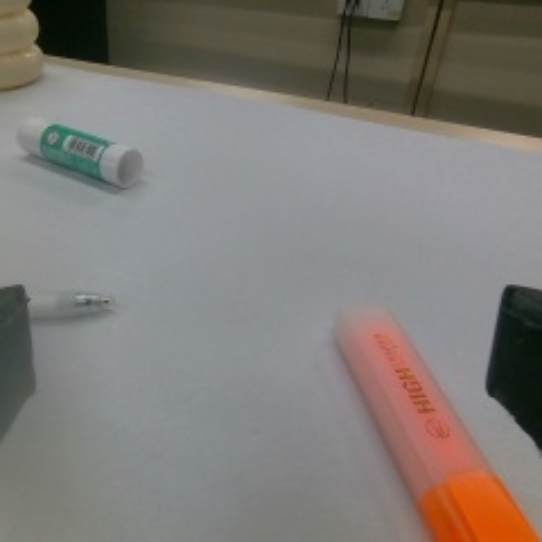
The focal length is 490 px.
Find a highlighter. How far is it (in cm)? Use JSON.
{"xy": [425, 416], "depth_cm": 15.4}
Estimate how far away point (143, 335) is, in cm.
20.3
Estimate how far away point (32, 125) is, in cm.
33.4
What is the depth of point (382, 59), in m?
1.397
